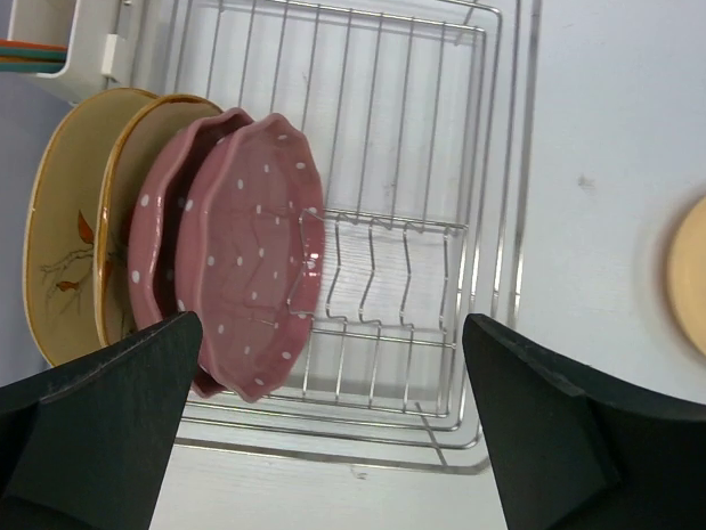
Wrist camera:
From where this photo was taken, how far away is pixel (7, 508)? Pixel (7, 508) sits 6.6cm from the camera.
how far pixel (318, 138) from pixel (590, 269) The Euclidean distance from pixel (318, 138) to pixel (590, 269) measures 29.3cm.
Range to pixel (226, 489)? The depth of pixel (226, 489) is 40.1cm.
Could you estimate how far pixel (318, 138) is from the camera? The depth of pixel (318, 138) is 42.8cm.
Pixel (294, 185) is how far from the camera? In this image, the depth of pixel (294, 185) is roughly 36.5cm.
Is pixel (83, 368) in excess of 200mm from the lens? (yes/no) No.
